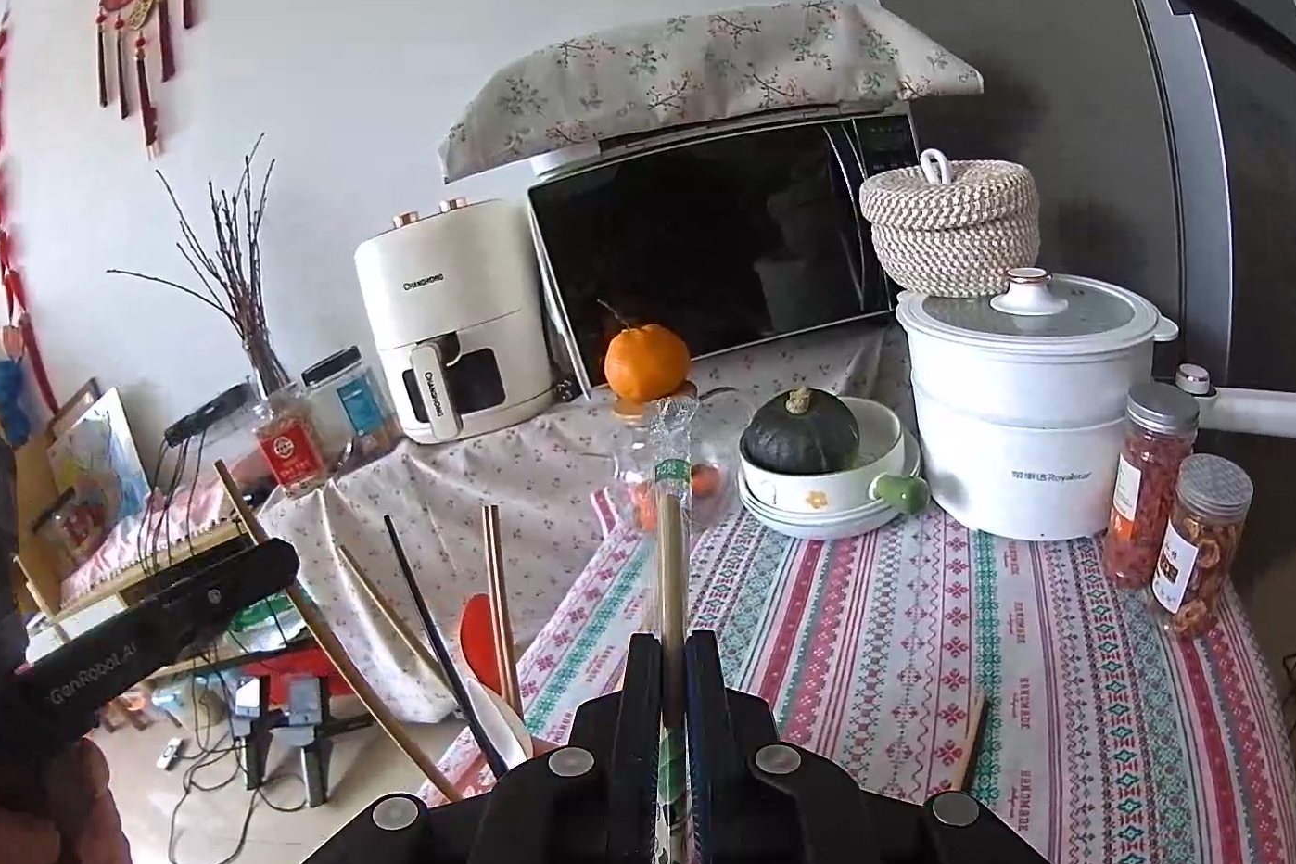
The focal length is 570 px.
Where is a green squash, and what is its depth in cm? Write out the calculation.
Position in the image: (803, 431)
Endpoints: (744, 431), (857, 431)
Apparent size = 857 − 744 = 113 px
Actual size ≈ 9.8 cm
Distance from the camera = focal length × actual size / apparent size = 570 × 9.8 / 113 = 49.4 cm
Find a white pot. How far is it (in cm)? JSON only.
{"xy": [1024, 376], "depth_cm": 32.4}
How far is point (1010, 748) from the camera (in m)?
0.272
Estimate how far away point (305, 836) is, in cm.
64.7
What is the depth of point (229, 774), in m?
0.770
